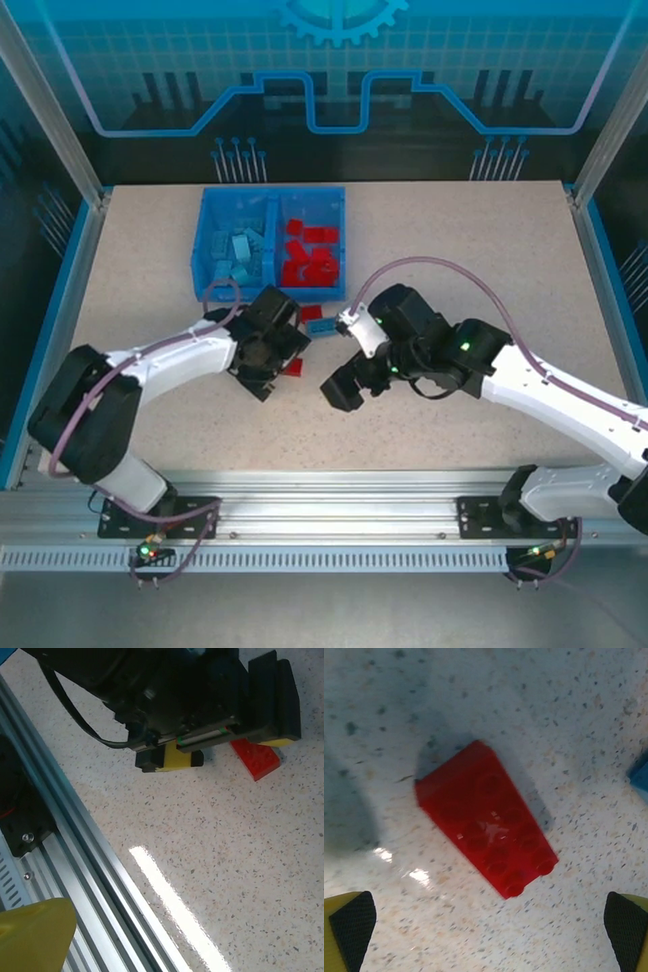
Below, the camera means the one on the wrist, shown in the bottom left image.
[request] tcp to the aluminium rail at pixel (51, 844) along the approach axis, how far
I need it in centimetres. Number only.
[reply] 22.5
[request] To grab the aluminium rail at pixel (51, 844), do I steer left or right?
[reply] left
